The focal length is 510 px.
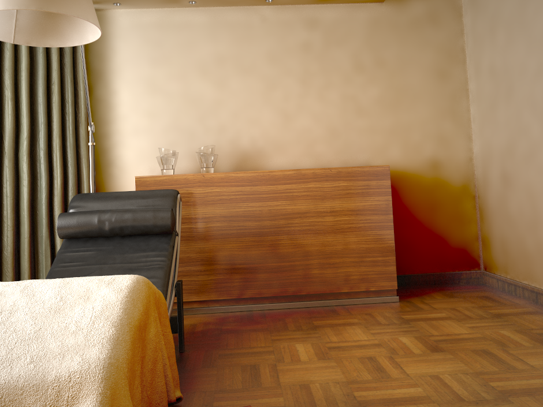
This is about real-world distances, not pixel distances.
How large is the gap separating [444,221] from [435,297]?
0.65 m

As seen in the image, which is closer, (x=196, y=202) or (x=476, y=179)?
(x=196, y=202)

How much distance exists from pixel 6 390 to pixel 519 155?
3090mm

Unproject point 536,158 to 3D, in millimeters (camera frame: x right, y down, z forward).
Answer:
(1600, -273, 3077)

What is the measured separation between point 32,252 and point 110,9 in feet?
5.98

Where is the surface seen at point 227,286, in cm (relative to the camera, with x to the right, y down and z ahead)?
(-28, 53, 334)

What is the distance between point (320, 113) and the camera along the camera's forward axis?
3.79m

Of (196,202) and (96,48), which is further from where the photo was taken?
(96,48)

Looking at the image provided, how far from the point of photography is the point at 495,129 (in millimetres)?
3530

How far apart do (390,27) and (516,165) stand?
1386 millimetres

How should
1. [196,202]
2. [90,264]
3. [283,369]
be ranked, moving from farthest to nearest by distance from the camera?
[196,202] → [90,264] → [283,369]

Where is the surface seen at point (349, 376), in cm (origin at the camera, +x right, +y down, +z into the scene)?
(32, 70, 216)

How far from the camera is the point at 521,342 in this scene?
2.48m

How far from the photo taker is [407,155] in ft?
12.6

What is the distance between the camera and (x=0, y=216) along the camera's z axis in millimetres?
3164

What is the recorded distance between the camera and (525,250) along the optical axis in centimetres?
330

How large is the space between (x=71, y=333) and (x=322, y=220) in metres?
2.19

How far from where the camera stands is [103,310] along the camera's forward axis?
1457 millimetres

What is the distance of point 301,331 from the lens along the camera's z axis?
112 inches

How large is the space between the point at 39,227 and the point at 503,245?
3.09 meters

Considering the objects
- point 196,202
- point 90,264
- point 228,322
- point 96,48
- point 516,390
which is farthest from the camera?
point 96,48

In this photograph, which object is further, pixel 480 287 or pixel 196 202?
pixel 480 287

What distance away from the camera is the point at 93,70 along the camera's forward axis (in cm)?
367
